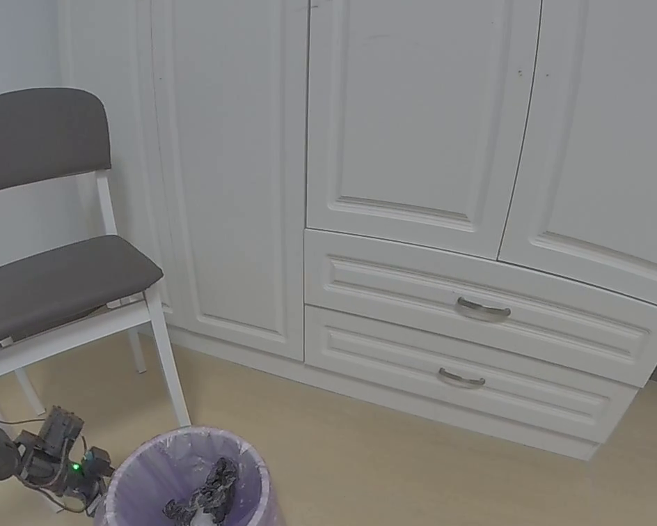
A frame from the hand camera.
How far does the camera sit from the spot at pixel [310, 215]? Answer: The camera is 79.1 centimetres from the spot at pixel [310, 215].
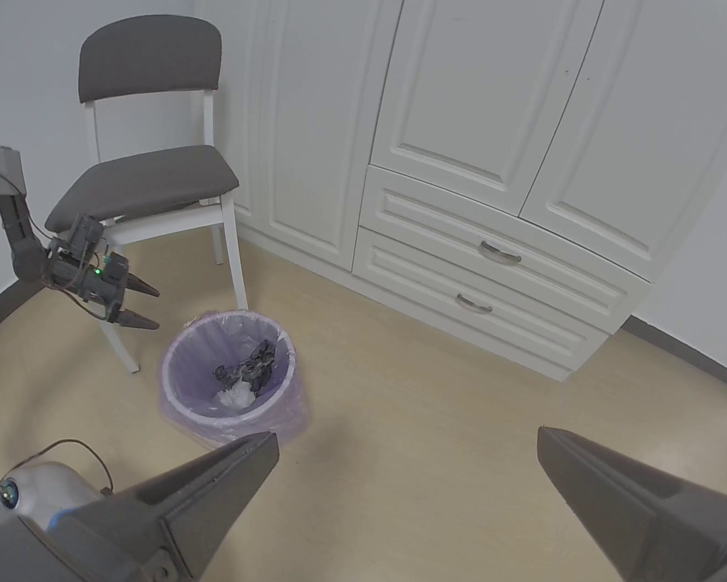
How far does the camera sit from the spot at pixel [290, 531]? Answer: The camera is 44.0 centimetres from the spot at pixel [290, 531].
